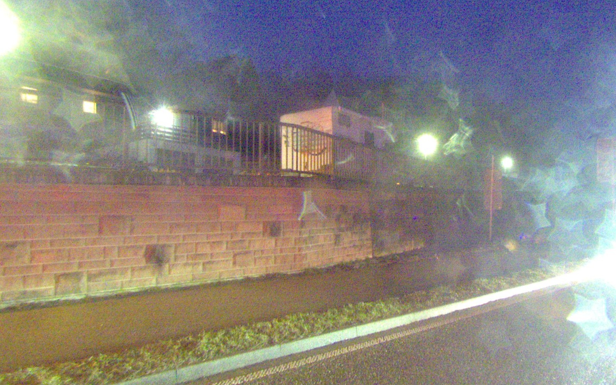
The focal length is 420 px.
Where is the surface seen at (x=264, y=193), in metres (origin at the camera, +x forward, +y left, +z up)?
(7.61, 0.77, -0.01)

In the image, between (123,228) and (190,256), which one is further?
(190,256)

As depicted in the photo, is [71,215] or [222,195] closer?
[71,215]

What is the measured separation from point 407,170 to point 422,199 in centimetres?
111

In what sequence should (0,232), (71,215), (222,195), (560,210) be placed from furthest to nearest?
(560,210), (222,195), (71,215), (0,232)

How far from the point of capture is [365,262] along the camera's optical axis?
912cm

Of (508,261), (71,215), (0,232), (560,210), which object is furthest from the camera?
(560,210)

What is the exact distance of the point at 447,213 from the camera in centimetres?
1593

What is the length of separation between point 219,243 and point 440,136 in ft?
202

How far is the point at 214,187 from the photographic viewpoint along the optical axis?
23.1 ft

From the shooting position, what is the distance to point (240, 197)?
7.34m

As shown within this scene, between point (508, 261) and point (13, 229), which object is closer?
point (13, 229)

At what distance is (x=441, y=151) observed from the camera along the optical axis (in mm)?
59300

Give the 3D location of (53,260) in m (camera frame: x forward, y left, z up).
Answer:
(5.74, 3.35, -0.86)

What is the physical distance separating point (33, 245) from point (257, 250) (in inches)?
127

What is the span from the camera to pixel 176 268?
262 inches

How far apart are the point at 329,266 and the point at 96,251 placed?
169 inches

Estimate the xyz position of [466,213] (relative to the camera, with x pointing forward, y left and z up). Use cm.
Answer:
(1831, -715, -91)

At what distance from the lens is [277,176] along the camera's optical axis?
769 centimetres

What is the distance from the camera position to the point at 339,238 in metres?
9.10

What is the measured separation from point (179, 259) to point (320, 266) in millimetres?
2883

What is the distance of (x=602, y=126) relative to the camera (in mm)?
27471

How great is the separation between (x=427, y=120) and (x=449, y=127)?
3548 mm
